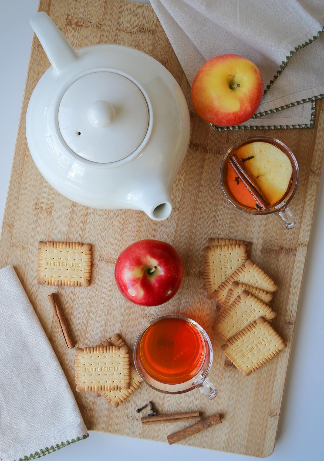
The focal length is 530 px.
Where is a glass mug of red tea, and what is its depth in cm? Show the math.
Location: (260, 178)
Opposite edges: (239, 141), (291, 227)
Size in the image = √((291 − 239)² + (227 − 141)²) = 100 px
Actual size ≈ 12.2 cm
Distance = focal length × actual size / size in the image = 530 × 12.2 / 100 = 64.7 cm
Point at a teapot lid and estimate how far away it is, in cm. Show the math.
Location: (103, 116)
Opposite edges: (95, 72), (111, 162)
Size in the image = √((111 − 95)² + (162 − 72)²) = 91 px
Actual size ≈ 8.7 cm
Distance = focal length × actual size / size in the image = 530 × 8.7 / 91 = 50.7 cm
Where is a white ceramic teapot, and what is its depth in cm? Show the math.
Location: (107, 124)
Opposite edges: (35, 15), (166, 216)
Size in the image = √((166 − 35)² + (216 − 15)²) = 240 px
Actual size ≈ 23.6 cm
Distance = focal length × actual size / size in the image = 530 × 23.6 / 240 = 52.1 cm
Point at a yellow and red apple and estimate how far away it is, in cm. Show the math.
Location: (227, 90)
Opposite edges: (201, 117), (253, 63)
Size in the image = √((253 − 201)² + (117 − 63)²) = 75 px
Actual size ≈ 8.5 cm
Distance = focal length × actual size / size in the image = 530 × 8.5 / 75 = 60.1 cm
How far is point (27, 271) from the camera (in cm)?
67.5
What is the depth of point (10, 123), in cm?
72.5
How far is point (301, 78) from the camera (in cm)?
64.4
